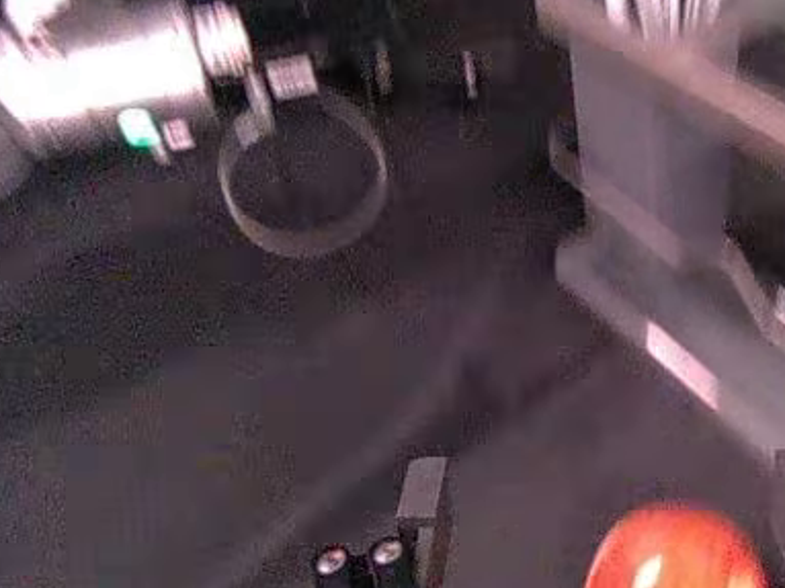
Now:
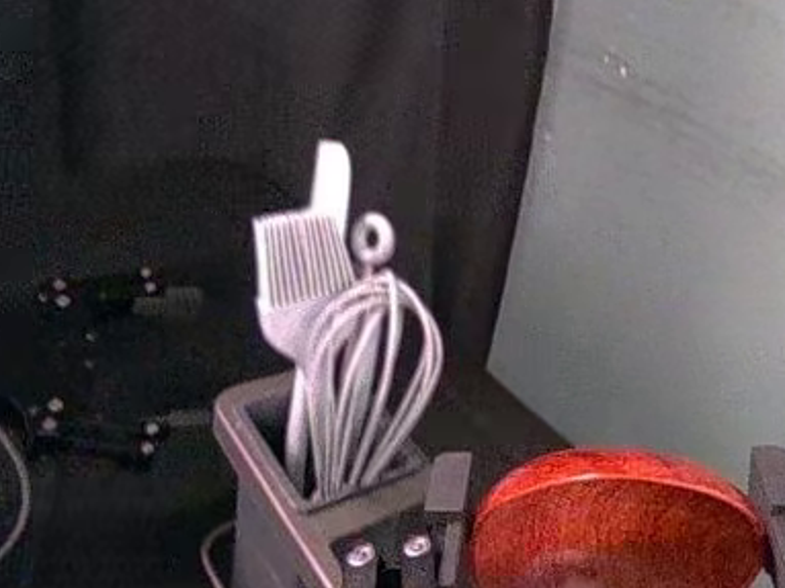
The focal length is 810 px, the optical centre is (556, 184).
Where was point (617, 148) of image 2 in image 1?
out of view
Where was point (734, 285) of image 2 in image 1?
out of view
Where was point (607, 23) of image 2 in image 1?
out of view
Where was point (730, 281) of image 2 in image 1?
out of view
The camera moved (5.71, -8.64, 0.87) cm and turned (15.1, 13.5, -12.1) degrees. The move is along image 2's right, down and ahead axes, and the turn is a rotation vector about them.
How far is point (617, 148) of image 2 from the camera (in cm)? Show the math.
Match in image 1: out of view, so can't triangulate
Depth by eye ≈ 89.4 cm
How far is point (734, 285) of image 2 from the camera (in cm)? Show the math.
Match in image 1: out of view, so can't triangulate
Depth by eye ≈ 81.1 cm
